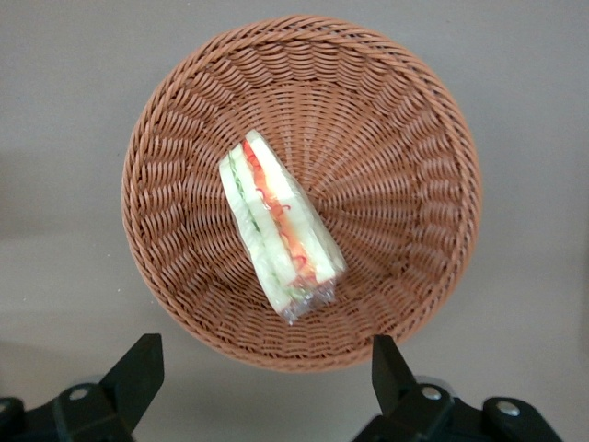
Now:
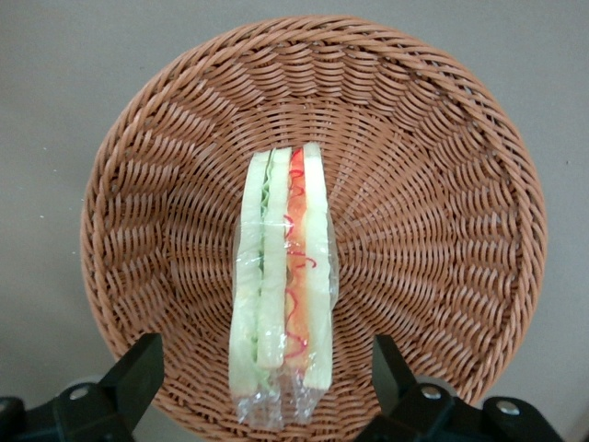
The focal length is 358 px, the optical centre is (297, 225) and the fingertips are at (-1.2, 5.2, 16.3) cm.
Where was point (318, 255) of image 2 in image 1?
[289, 200]
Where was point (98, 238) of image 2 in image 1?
[157, 277]
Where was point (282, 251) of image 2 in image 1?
[266, 212]
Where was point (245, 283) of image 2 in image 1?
[251, 244]
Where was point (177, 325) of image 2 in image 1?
[244, 309]
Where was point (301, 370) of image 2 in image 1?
[311, 274]
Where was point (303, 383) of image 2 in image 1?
[316, 281]
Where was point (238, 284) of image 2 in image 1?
[248, 247]
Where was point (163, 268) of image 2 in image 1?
[212, 276]
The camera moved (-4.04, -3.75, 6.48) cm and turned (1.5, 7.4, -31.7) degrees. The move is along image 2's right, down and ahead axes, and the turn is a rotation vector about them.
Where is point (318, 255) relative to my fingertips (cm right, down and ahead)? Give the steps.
In image 1: (289, 200)
Lens distortion: small
Without the rotation = (289, 200) rotated by (-1.5, -7.4, 31.7) degrees = (257, 196)
Disparity in x = 257 − 318 = -61 px
Pixels from centre = 257 − 297 = -40 px
Depth = (focal length × move right − pixels from centre × move ahead) / disparity = (358 × (-4.04) − (-40) × 6.48) / (-61) = (-1446.32 − (-259.2)) / (-61) = -1187.12 / (-61) = 19.5 cm
Right of the camera = (x − centre x) × depth / focal length = (318 − 297) × 19.5 / 358 = 1.1 cm
Down from the camera = (y − centre y) × depth / focal length = (255 − 225) × 19.5 / 358 = 1.6 cm
From the fingertips = (right, down, depth) − fingertips = (1.1, 1.6, 19.5) − (-1.2, 5.2, 16.3) = (2.3, -3.6, 3.2) cm
Between the fingers? no
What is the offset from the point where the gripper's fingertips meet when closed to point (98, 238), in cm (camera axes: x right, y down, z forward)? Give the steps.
In image 1: (157, 277)
Lens distortion: small
Without the rotation = (157, 277) rotated by (-1.5, -7.4, 31.7) degrees = (93, 190)
Disparity in y = 190 − 238 = -48 px
Pixels from centre = 190 − 225 = -35 px
Depth = (focal length × move down − pixels from centre × move ahead) / disparity = (358 × (-3.75) − (-35) × 6.48) / (-48) = (-1342.5 − (-226.8)) / (-48) = -1115.7 / (-48) = 23.2 cm
Right of the camera = (x − centre x) × depth / focal length = (98 − 297) × 23.2 / 358 = -12.9 cm
Down from the camera = (y − centre y) × depth / focal length = (238 − 225) × 23.2 / 358 = 0.8 cm
From the fingertips = (right, down, depth) − fingertips = (-12.9, 0.8, 23.2) − (-1.2, 5.2, 16.3) = (-11.7, -4.4, 6.9) cm
Between the fingers? no
